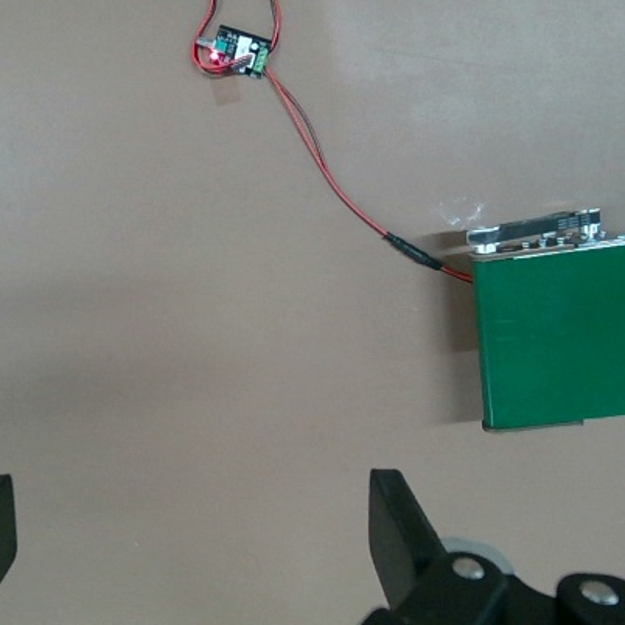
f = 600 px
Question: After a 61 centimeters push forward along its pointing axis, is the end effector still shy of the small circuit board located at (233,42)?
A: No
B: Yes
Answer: A

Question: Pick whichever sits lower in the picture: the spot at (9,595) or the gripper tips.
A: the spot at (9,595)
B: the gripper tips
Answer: A

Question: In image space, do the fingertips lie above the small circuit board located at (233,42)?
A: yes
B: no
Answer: B

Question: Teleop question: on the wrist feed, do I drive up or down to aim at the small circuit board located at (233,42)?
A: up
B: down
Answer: A

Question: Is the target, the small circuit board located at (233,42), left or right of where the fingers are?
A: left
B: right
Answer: B

